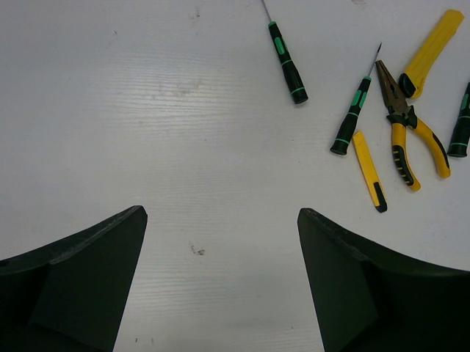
Q: If the camera had to dodge the small yellow knife near column 412, row 81, which way should it dodge, left or right?
A: left
Q: If a person described the screwdriver near column 297, row 91 as being to the left of the pliers near column 402, row 117 here, did they make an error?
A: no
Q: If a laser pointer's dot moved from the screwdriver near column 297, row 91 to the pliers near column 402, row 117 on a screen displaying this picture, would it travel left or right?
A: right
Q: If the two vertical halves of the frame changed places, would the small yellow knife near column 412, row 81 be found to the left of the centre line?
A: yes
